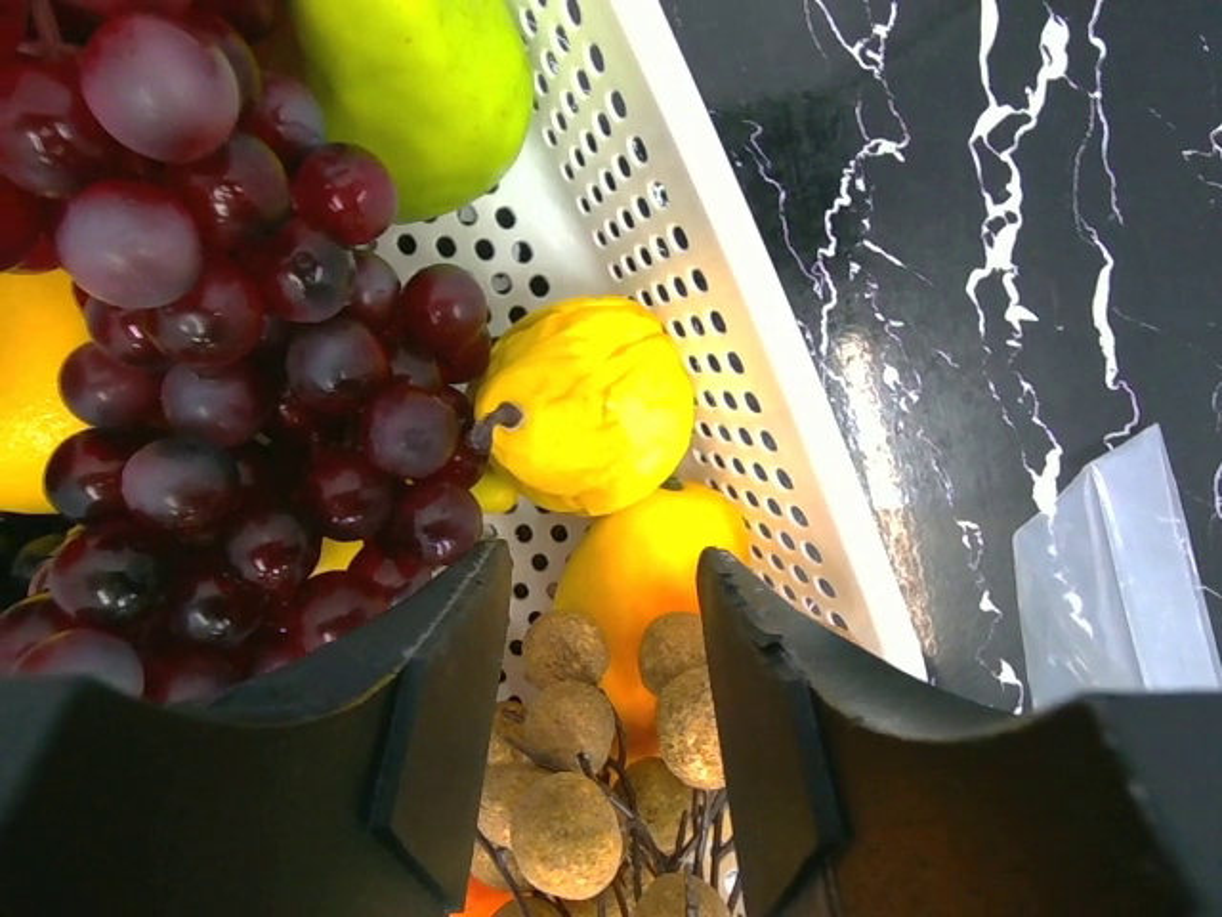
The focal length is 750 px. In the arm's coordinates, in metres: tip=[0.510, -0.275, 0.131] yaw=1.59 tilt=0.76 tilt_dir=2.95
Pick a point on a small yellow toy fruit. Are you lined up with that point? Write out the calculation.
Small yellow toy fruit: at (587, 400)
Going straight down, the gripper lands at: (564, 507)
Offset right in the picture ≈ 0.004 m
Offset up in the picture ≈ 0.030 m
Picture right, in the arm's axes = (cos(yaw), sin(yaw)) = (cos(1.59), sin(1.59)) = (-0.019, 1.000)
Picture up, in the arm's axes = (-sin(yaw), cos(yaw)) = (-1.000, -0.019)
Move = offset right * picture right + offset up * picture up = 0.004 * (-0.019, 1.000) + 0.030 * (-1.000, -0.019) = (-0.030, 0.003) m
Target = tip + move = (0.510, -0.275) + (-0.030, 0.003) = (0.480, -0.272) m
Length of the move = sqrt((-0.030)^2 + 0.003^2) = 0.030 m
Lined up (within 0.02 m)? 0.030 >= 0.02, so no
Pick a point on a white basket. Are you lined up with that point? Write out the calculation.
White basket: at (621, 199)
Going straight down, the gripper lands at: (564, 507)
Offset right in the picture ≈ 0.016 m
Offset up in the picture ≈ 0.084 m
Picture right, in the arm's axes = (cos(yaw), sin(yaw)) = (cos(1.59), sin(1.59)) = (-0.019, 1.000)
Picture up, in the arm's axes = (-sin(yaw), cos(yaw)) = (-1.000, -0.019)
Move = offset right * picture right + offset up * picture up = 0.016 * (-0.019, 1.000) + 0.084 * (-1.000, -0.019) = (-0.084, 0.014) m
Target = tip + move = (0.510, -0.275) + (-0.084, 0.014) = (0.426, -0.261) m
Length of the move = sqrt((-0.084)^2 + 0.014^2) = 0.085 m
Lined up (within 0.02 m)? 0.085 >= 0.02, so no
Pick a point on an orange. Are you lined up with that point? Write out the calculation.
Orange: at (41, 316)
Going straight down, the gripper lands at: (564, 507)
Offset right in the picture ≈ -0.121 m
Offset up in the picture ≈ 0.048 m
Picture right, in the arm's axes = (cos(yaw), sin(yaw)) = (cos(1.59), sin(1.59)) = (-0.019, 1.000)
Picture up, in the arm's axes = (-sin(yaw), cos(yaw)) = (-1.000, -0.019)
Move = offset right * picture right + offset up * picture up = -0.121 * (-0.019, 1.000) + 0.048 * (-1.000, -0.019) = (-0.046, -0.122) m
Target = tip + move = (0.510, -0.275) + (-0.046, -0.122) = (0.464, -0.397) m
Length of the move = sqrt((-0.046)^2 + (-0.122)^2) = 0.130 m
Lined up (within 0.02 m)? 0.130 >= 0.02, so no
